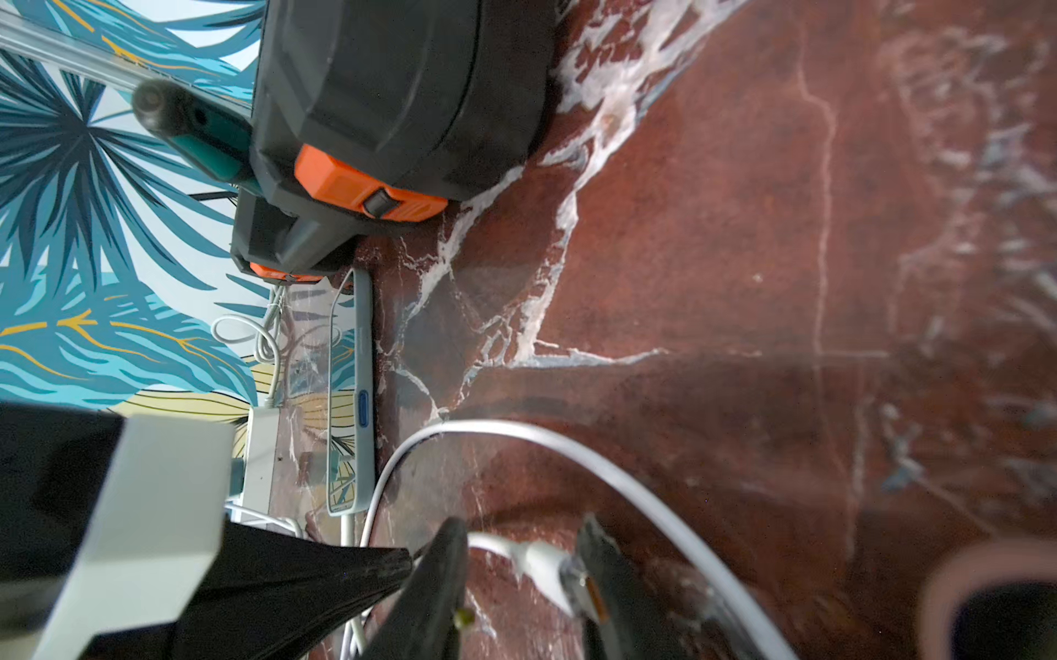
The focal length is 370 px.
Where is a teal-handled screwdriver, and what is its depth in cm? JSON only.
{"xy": [207, 133], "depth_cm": 15.1}
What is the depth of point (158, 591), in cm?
7.0
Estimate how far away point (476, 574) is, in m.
0.136
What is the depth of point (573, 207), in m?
0.117
